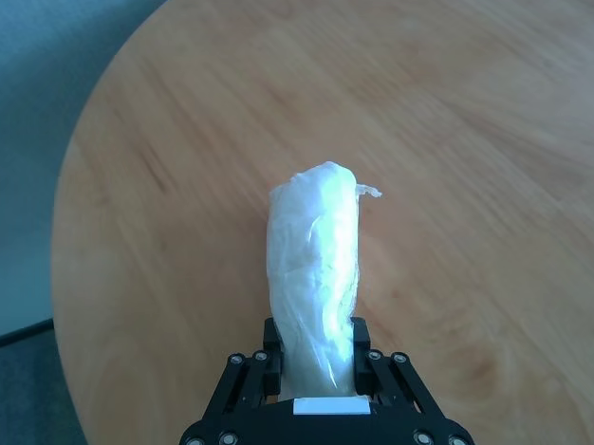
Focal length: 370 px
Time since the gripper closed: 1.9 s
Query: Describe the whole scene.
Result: A black gripper holds a white, crinkled, plastic-looking bundle over a wooden table with a rounded edge. A bluish floor area is visible to the left of the table.
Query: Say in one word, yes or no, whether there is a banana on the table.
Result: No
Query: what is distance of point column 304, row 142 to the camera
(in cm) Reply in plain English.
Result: Somewhere near 25 centimetres.
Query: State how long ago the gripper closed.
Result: 1.9 s
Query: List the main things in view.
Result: Wooden table, white plastic-looking bundle, black gripper, bluish floor
